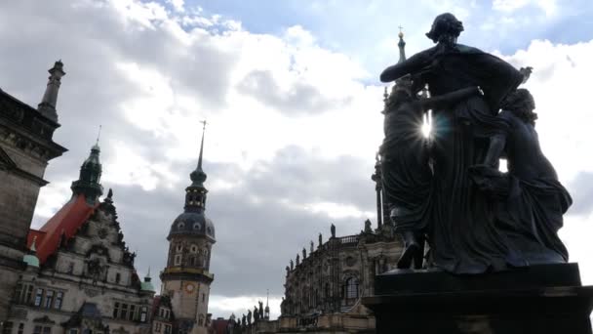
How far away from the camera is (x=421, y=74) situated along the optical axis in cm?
584

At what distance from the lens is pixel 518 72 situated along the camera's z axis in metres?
5.37

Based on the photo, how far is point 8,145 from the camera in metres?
24.5

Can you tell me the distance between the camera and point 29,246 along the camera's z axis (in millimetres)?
38969

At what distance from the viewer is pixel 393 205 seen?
5359 millimetres

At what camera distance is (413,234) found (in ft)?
16.6

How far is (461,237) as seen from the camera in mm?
4859

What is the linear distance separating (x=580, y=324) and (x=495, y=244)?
1018mm

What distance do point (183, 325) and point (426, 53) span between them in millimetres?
64633

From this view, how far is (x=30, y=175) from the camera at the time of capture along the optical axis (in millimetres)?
25391

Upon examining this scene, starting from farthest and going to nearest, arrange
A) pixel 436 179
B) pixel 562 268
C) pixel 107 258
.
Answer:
pixel 107 258, pixel 436 179, pixel 562 268

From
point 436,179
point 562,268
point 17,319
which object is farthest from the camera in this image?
point 17,319

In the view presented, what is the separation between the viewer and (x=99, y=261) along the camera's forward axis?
1551 inches

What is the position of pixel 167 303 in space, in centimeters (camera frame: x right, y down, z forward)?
(-1604, 1688, 5625)

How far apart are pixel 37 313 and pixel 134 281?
9.27 metres

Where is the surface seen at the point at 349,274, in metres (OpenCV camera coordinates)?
(5.35, 10.85, 45.62)

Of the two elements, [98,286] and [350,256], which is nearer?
[98,286]

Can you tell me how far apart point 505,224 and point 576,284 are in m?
0.87

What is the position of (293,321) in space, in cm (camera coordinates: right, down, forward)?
(-28, 1284, 3766)

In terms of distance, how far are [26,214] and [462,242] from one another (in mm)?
26168

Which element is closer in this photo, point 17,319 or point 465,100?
point 465,100

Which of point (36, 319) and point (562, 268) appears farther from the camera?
point (36, 319)

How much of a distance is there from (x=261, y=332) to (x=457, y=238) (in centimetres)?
3678
